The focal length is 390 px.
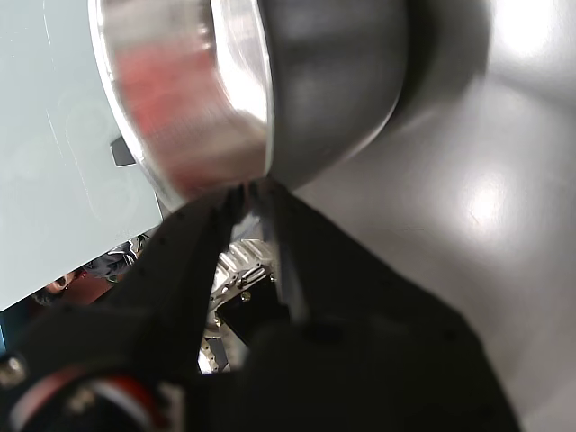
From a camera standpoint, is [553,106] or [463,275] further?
[463,275]

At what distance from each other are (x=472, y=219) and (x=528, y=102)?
0.068 metres

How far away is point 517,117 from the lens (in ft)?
0.437

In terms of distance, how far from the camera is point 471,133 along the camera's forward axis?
155 millimetres

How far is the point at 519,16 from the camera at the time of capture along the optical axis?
0.109m

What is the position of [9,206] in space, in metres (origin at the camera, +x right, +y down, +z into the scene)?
(-0.364, -0.016, 0.416)

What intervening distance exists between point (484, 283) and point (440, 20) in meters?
0.133

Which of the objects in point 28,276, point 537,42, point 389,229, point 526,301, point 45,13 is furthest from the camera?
point 28,276

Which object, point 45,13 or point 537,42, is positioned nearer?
point 537,42

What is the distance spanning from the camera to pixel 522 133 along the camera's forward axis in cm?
13.4

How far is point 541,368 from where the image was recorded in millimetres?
162

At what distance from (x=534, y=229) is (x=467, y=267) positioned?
48mm

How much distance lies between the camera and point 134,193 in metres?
0.553

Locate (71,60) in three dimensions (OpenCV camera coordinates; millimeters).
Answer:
(-263, -201, 398)

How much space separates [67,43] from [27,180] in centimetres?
18.8

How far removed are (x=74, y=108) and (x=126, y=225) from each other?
0.209 m

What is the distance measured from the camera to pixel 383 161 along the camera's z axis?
0.662 ft

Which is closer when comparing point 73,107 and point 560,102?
point 560,102

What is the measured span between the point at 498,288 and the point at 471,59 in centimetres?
11.5

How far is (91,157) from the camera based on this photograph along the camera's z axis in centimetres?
48.1

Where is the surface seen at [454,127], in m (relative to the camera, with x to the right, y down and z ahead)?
(0.081, -0.042, 0.160)

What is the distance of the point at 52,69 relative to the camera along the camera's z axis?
0.385 metres

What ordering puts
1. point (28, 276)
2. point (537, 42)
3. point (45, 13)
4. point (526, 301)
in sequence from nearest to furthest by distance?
point (537, 42) < point (526, 301) < point (45, 13) < point (28, 276)
